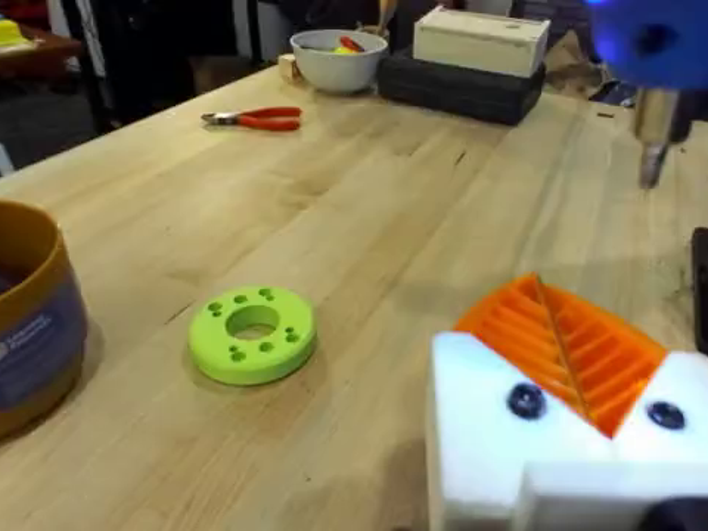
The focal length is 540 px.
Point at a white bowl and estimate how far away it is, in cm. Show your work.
Pixel: (338, 59)
Endpoints: (297, 61), (378, 61)
Size in pixels = 378 − 297 = 81 px
True size ≈ 12.4 cm
Distance = focal length × true size ÷ size in pixels = 540 × 12.4 ÷ 81 = 82.7 cm
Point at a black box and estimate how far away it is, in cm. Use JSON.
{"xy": [459, 86], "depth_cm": 79.0}
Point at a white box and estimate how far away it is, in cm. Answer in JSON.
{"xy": [484, 39], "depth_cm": 77.4}
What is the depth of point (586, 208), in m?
0.600
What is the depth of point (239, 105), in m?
0.797
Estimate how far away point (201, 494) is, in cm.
30.0
